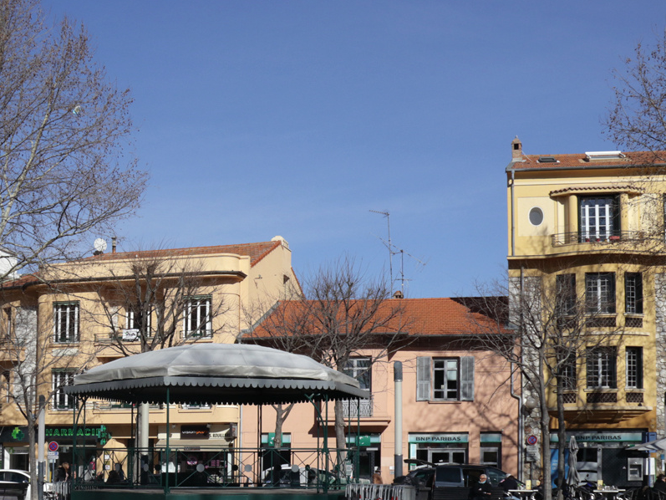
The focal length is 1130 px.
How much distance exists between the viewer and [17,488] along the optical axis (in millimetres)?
40708

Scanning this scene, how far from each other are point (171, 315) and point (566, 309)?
49.8 feet

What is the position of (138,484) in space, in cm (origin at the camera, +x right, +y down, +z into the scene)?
(-397, 480, 2270)

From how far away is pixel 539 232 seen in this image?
45944 mm

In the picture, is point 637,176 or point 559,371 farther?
point 637,176

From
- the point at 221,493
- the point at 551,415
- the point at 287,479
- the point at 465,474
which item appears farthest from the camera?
the point at 551,415

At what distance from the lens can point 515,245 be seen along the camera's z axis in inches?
1806

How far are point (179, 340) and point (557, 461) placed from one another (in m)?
16.7

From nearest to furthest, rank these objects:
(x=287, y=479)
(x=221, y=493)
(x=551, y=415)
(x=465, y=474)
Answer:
(x=221, y=493) → (x=287, y=479) → (x=465, y=474) → (x=551, y=415)

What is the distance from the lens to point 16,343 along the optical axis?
51314 millimetres

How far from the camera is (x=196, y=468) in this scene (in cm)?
2164

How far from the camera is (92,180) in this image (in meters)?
33.7

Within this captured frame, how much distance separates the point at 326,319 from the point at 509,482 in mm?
10459

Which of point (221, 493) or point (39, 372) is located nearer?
point (221, 493)

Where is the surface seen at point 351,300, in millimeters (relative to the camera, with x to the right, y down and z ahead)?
(725, 2066, 46249)

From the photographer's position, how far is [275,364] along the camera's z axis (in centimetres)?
2062

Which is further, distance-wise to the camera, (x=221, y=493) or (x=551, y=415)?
(x=551, y=415)

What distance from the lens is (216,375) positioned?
19.9m

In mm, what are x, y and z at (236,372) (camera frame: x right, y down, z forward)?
(-1709, 2181, 20028)

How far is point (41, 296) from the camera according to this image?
51067mm

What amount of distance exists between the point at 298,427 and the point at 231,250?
11206mm

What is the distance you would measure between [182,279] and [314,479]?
15.9 meters

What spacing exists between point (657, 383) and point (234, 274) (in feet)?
57.4
